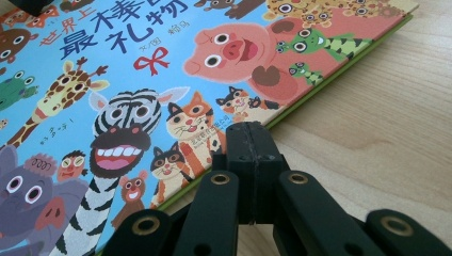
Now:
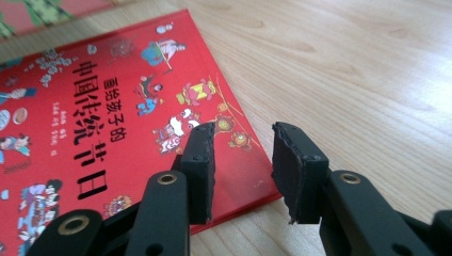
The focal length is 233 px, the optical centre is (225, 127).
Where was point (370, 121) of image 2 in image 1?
hidden
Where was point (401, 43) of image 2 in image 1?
out of view
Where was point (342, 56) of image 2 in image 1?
out of view
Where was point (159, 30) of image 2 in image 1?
out of view
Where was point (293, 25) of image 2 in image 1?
out of view
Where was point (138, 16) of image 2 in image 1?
out of view
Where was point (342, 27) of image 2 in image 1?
out of view
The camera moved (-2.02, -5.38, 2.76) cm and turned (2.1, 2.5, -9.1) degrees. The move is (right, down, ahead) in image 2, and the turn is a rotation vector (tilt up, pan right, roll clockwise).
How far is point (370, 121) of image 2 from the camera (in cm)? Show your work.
Match in image 1: hidden, so can't triangulate
Estimated depth ≈ 14.1 cm
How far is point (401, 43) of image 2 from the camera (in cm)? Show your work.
Match in image 1: out of view, so can't triangulate
Estimated depth ≈ 17.4 cm
